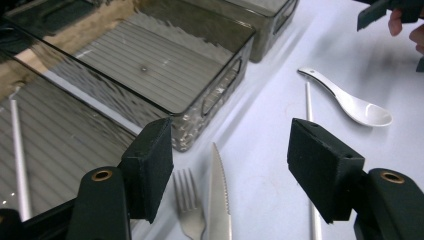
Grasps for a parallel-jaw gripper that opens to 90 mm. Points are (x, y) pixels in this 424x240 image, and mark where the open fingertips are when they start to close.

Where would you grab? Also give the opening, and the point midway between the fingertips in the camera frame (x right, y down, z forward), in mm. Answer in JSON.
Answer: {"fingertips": [[329, 113], [352, 90]], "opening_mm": 61, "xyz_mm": [175, -25, 293]}

